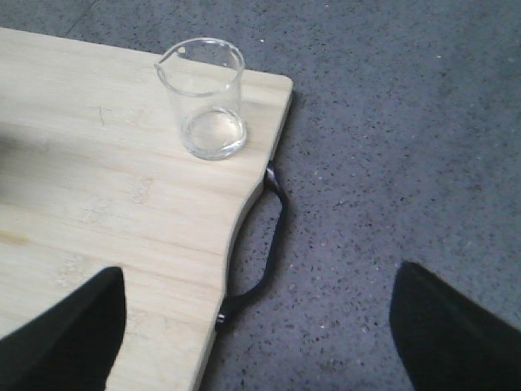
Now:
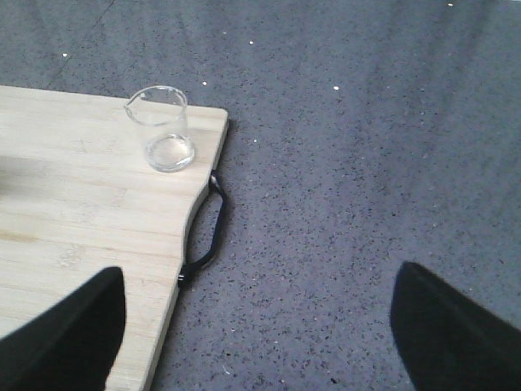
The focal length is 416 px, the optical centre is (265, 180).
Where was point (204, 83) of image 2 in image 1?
[261, 40]
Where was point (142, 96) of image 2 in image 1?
[181, 52]
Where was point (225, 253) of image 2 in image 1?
[282, 283]
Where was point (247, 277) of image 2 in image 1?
[313, 322]
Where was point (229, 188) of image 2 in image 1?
[290, 186]
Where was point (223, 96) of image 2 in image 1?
[286, 58]
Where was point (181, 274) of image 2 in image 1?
[220, 313]
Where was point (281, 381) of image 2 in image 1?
out of view
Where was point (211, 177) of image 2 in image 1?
[268, 172]
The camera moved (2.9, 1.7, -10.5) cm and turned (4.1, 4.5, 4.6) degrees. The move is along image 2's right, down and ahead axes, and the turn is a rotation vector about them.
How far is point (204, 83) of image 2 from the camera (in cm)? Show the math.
Same point in image 1: (261, 40)
Lens distortion: small
With the camera's turn undone = (261, 40) rotated by (-4.1, -4.5, -4.6) degrees = (219, 74)
Disparity in x = 219 − 204 = 15 px
Pixels from centre = 219 − 265 = -46 px
Depth = (focal length × move right − pixels from centre × move ahead) / disparity = (416 × 2.9 − (-46) × (-10.5)) / 15 = (1206.4 − 483) / 15 = 723.4 / 15 = 48.2 cm
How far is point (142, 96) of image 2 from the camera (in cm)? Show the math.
Same point in image 1: (181, 52)
Lens distortion: small
With the camera's turn undone = (181, 52) rotated by (-4.1, -4.5, -4.6) degrees = (139, 90)
Disparity in y = 90 − 96 = -6 px, too small to triangulate
Depth by eye ≈ 35.7 cm
